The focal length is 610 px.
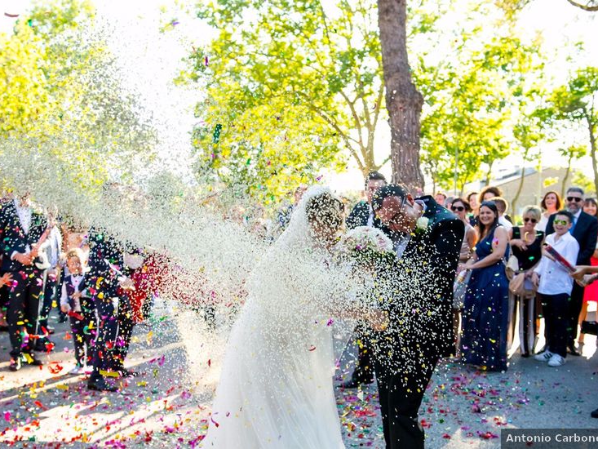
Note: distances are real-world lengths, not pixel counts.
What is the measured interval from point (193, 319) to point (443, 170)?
42.5 meters

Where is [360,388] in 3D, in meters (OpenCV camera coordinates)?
(0.69, 1.86, 6.87)

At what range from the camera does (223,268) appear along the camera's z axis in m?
3.83

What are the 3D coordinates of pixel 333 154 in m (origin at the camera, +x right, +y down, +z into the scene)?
(0.29, -0.59, 5.17)

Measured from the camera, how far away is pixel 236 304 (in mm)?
4091

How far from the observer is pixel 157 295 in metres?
5.63

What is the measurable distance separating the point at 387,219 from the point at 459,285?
463 centimetres

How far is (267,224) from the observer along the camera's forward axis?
14.3 feet

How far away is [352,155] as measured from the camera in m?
5.80

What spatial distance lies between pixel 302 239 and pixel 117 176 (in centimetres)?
149

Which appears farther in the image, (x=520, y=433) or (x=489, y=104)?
(x=489, y=104)

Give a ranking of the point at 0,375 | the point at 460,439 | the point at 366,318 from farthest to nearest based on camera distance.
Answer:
the point at 0,375 > the point at 460,439 > the point at 366,318

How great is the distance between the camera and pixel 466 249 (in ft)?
28.0

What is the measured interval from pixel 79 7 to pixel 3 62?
16.3 metres

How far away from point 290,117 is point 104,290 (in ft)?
9.10

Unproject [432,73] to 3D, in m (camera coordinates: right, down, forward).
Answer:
(5.18, -5.83, 23.58)

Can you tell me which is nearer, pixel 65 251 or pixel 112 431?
pixel 112 431

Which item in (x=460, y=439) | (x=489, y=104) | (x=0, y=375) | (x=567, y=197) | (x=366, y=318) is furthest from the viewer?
(x=489, y=104)

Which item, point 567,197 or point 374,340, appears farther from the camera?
point 567,197

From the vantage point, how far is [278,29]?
66.4 feet

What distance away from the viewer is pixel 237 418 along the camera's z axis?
3.89 metres

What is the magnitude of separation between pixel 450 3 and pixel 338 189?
1773cm

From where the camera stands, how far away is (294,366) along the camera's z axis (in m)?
4.00
